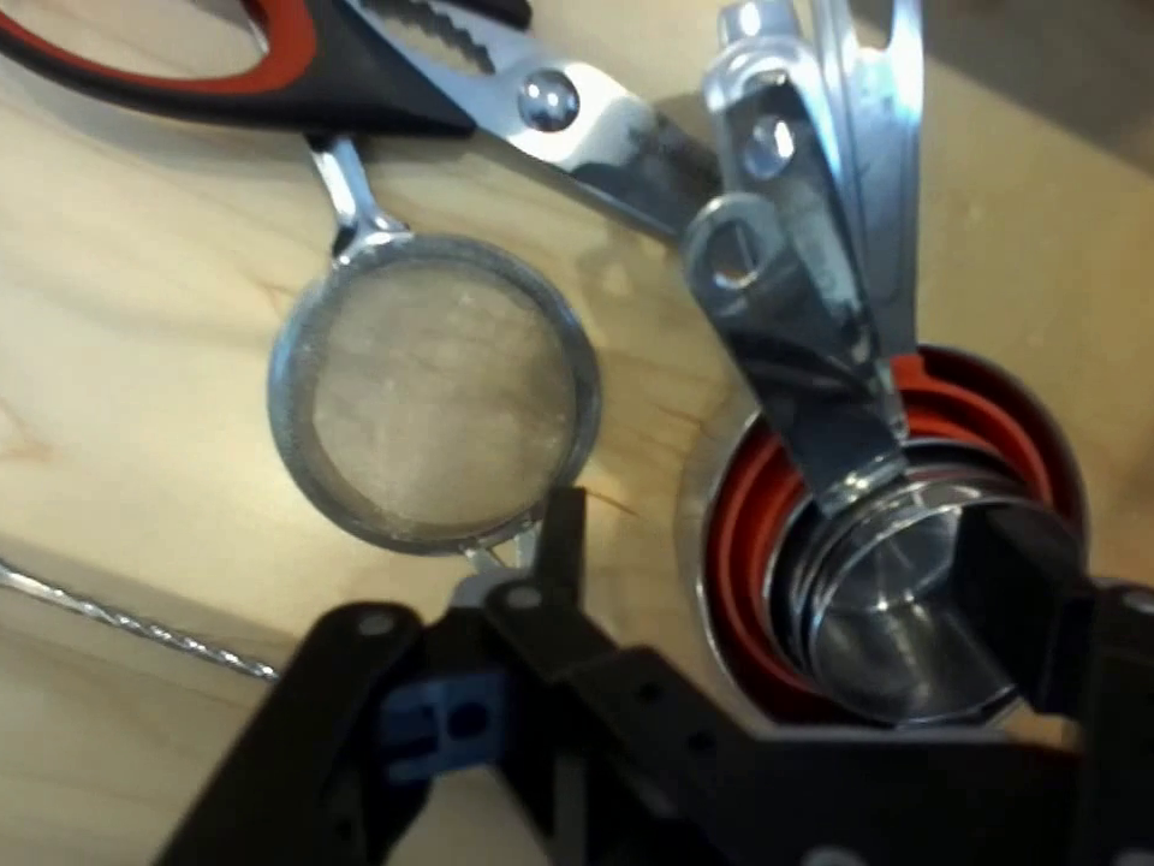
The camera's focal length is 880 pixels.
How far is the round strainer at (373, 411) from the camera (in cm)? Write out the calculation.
True size ≈ 7.6 cm
Opposite edges: (310, 501), (491, 246)
Size in the image = √((491 - 310)² + (501 - 246)²) = 313 px
Depth = focal length · true size / size in the image = 880 · 7.6 / 313 = 21.4 cm
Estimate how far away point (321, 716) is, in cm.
9.5
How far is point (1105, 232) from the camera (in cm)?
21.8
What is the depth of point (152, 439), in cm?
21.4
